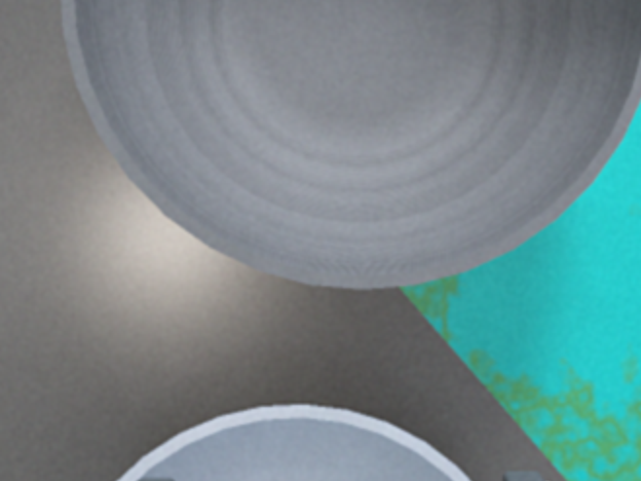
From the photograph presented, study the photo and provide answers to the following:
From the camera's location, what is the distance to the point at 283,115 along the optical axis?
20.7 cm

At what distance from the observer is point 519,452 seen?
8.58 inches

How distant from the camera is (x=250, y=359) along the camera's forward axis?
0.216m

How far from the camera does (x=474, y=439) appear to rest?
0.714 feet

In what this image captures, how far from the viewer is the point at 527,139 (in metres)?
0.194
